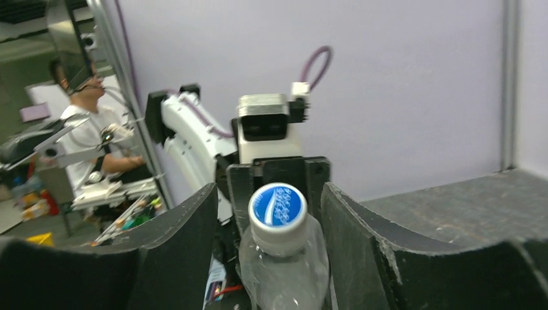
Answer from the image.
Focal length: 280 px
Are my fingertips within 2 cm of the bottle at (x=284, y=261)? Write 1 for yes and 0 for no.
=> 0
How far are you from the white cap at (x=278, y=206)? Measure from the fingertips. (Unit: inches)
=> Around 0.6 in to the white cap at (x=278, y=206).
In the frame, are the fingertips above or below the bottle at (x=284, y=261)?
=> In the frame, the fingertips are above the bottle at (x=284, y=261).
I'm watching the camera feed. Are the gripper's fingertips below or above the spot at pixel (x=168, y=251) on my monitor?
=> The gripper's fingertips appear above the spot at pixel (x=168, y=251) in the photo.
